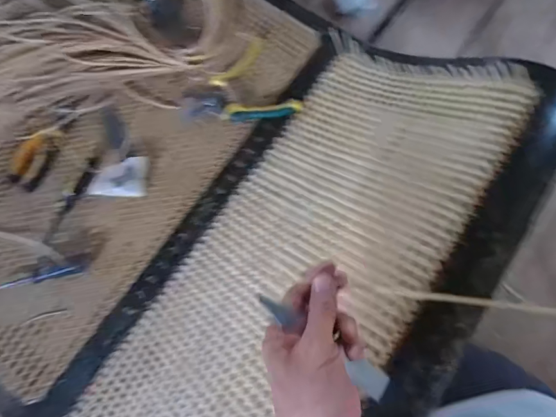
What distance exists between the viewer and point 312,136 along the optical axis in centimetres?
55.5

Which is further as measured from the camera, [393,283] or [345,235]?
[345,235]

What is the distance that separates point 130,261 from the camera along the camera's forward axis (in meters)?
0.54

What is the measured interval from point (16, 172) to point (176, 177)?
0.23 metres

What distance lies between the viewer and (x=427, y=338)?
387 mm

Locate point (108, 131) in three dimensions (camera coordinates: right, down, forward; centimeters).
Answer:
(-26.6, -12.1, 59.4)

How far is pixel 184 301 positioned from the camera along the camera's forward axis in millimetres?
511

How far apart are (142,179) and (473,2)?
152.5 cm

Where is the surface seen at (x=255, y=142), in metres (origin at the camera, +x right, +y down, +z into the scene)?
(-0.035, -0.104, 0.579)

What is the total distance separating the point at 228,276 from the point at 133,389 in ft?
0.60

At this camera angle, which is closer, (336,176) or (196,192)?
(336,176)

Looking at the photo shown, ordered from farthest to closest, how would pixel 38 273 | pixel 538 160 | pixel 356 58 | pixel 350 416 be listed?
pixel 356 58 → pixel 38 273 → pixel 538 160 → pixel 350 416

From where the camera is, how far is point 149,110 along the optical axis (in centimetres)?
58.0

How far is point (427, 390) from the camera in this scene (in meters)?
0.38

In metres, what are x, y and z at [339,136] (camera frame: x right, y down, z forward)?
(0.090, -0.106, 0.540)

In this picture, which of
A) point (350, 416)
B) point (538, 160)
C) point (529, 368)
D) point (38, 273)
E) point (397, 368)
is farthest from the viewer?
point (529, 368)

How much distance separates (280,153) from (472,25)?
4.379ft

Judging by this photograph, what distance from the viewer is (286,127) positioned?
579mm

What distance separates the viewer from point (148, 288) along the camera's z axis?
53.3 cm

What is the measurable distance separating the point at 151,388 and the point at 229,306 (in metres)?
0.14

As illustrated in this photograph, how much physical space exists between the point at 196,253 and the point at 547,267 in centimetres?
115.6

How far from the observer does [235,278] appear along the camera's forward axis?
0.50 m

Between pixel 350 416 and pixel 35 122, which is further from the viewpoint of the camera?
pixel 35 122
